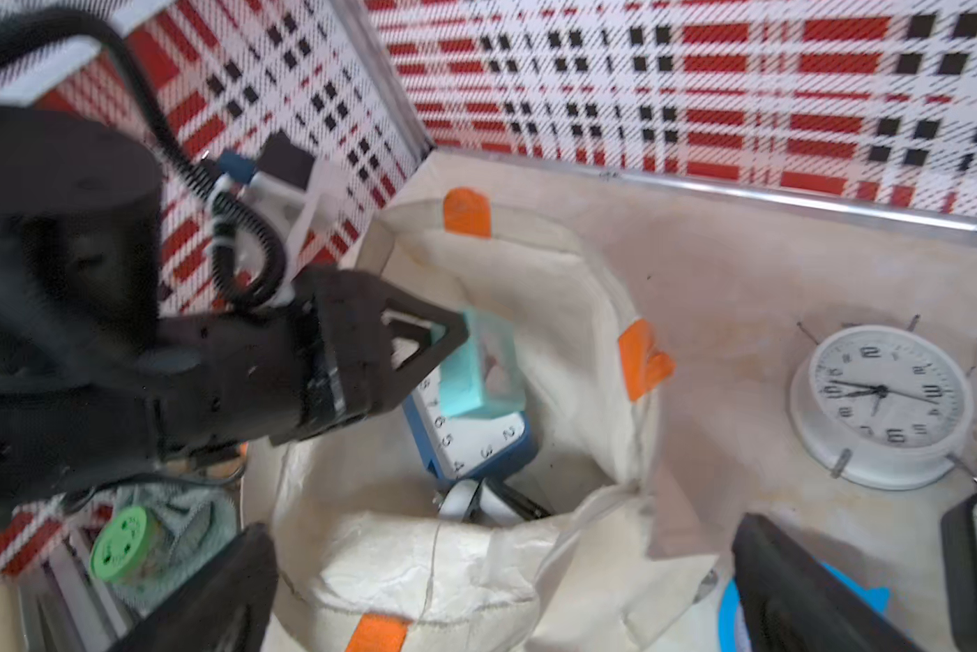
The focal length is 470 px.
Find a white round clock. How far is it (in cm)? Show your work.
Pixel: (879, 394)
Edges: (856, 482), (906, 331)
Size in pixels = √((906 − 856)² + (482 − 331)²) = 159 px
Physical size ≈ 11.9 cm
Depth = focal length × physical size ÷ size in pixels = 470 × 11.9 ÷ 159 = 35.2 cm
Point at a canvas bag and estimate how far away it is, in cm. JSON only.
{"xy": [409, 597], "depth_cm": 28.9}
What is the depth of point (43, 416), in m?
0.151
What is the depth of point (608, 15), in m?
0.546
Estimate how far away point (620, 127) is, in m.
0.660
